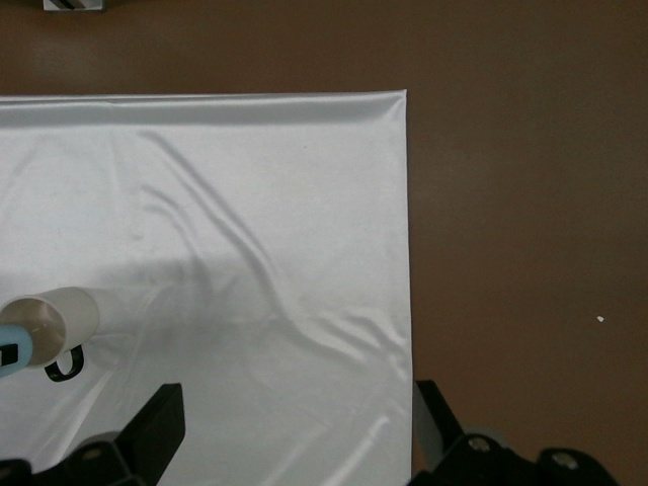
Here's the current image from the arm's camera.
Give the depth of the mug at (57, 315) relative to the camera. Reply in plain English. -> Measured from the camera, the mug at (57, 315) is 494 mm away.
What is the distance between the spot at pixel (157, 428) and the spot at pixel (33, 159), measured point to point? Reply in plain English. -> The distance of the spot at pixel (157, 428) from the spot at pixel (33, 159) is about 596 mm.
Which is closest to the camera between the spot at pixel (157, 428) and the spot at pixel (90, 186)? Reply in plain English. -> Checking the spot at pixel (157, 428) against the spot at pixel (90, 186), the one with less depth is the spot at pixel (157, 428).
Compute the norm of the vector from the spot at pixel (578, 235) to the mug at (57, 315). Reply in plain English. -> The estimated distance from the mug at (57, 315) to the spot at pixel (578, 235) is 743 mm.
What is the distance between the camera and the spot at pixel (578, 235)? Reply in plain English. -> In camera coordinates, the spot at pixel (578, 235) has a depth of 594 mm.
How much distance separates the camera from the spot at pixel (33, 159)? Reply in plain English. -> From the lens, the spot at pixel (33, 159) is about 558 mm away.
